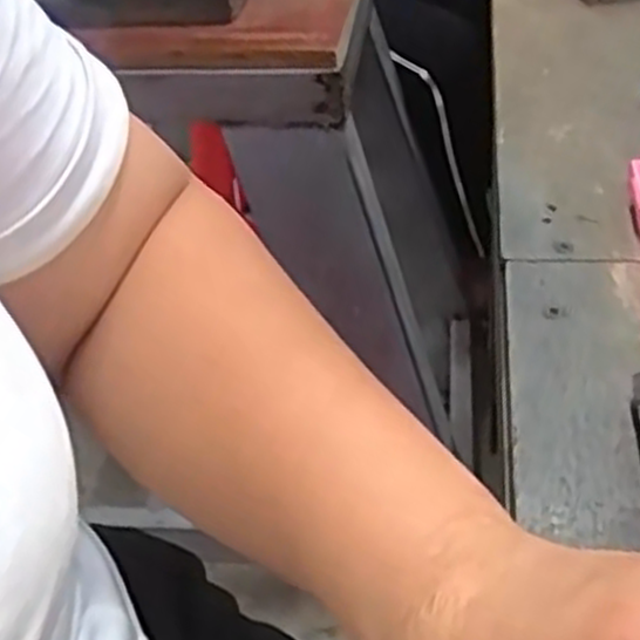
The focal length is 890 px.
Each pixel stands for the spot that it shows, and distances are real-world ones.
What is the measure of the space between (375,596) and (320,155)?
53.0 centimetres

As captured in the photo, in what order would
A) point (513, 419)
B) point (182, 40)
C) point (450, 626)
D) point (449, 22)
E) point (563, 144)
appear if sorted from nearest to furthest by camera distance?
point (450, 626) → point (513, 419) → point (563, 144) → point (182, 40) → point (449, 22)

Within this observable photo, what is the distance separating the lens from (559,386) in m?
0.318

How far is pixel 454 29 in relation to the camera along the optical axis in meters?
0.956

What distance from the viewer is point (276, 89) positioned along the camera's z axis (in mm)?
687

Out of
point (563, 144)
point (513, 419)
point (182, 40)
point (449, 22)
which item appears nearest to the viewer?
point (513, 419)

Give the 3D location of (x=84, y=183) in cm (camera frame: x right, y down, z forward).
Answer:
(-7.4, -4.4, 28.9)

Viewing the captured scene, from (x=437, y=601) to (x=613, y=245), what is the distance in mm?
220

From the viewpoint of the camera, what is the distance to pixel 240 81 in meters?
0.688

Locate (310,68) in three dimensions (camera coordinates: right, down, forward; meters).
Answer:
(-0.008, -0.191, 0.670)

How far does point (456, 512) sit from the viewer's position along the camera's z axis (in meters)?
0.228

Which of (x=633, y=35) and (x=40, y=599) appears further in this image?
(x=633, y=35)

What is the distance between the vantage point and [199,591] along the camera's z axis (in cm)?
40.4

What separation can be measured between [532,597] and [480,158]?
2.832 feet

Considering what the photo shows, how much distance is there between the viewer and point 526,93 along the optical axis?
1.664ft

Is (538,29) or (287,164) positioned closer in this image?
(538,29)

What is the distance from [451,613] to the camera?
0.202 meters

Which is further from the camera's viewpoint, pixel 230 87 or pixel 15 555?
pixel 230 87

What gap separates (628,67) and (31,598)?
0.450 metres

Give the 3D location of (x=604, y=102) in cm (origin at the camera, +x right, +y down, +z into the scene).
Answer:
(16.5, -12.6, 49.6)

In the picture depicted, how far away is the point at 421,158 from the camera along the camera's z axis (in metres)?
1.038

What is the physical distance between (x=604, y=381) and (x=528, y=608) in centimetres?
14.5

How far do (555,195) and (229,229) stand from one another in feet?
0.532
